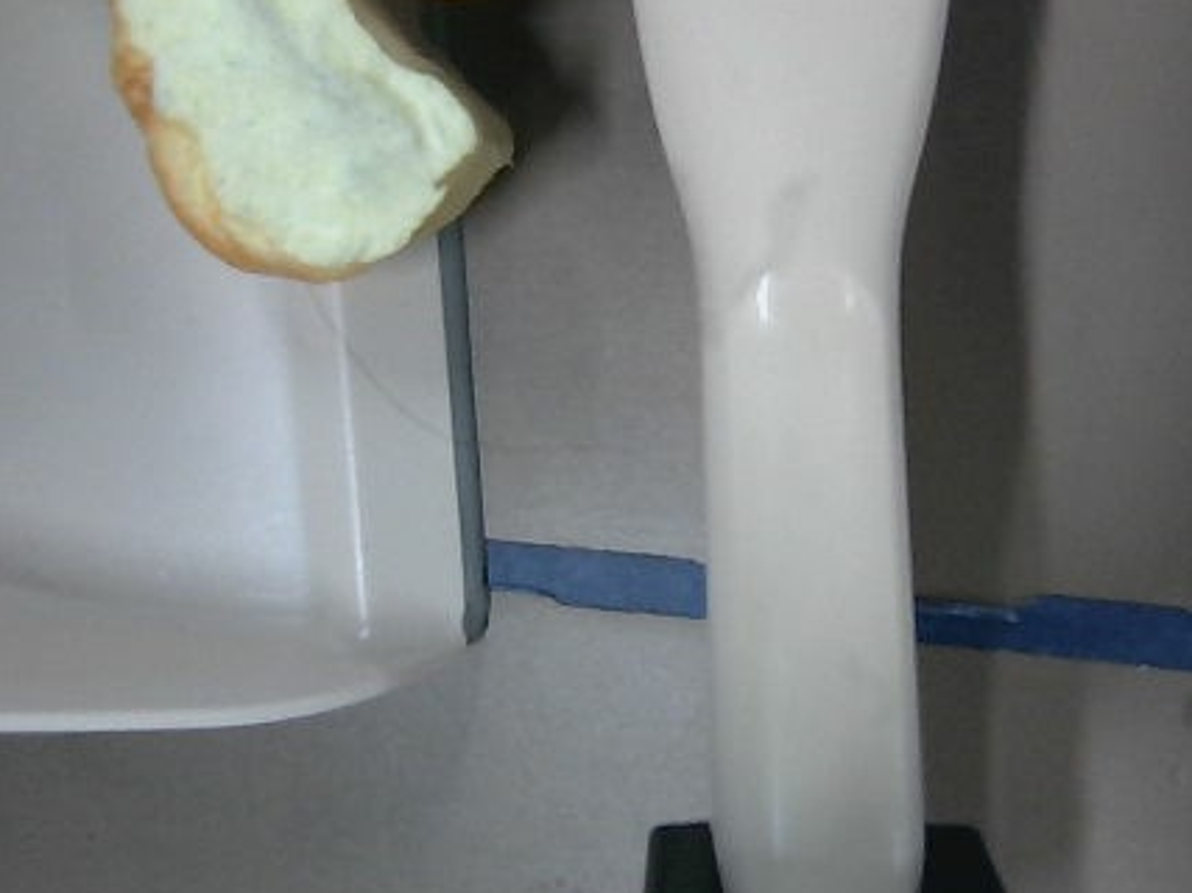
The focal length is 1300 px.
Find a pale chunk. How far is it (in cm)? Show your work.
Pixel: (297, 96)
Opposite edges: (167, 204), (381, 7)
Size in pixels = √((381 - 167)² + (204 - 7)²) = 291 px
Real size ≈ 4.3 cm
Distance from the camera = focal length · real size / size in pixels = 1300 · 4.3 / 291 = 19.2 cm
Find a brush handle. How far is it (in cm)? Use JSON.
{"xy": [799, 327], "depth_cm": 14.0}
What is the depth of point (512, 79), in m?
0.215
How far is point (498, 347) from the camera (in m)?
0.220
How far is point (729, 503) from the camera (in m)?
0.141
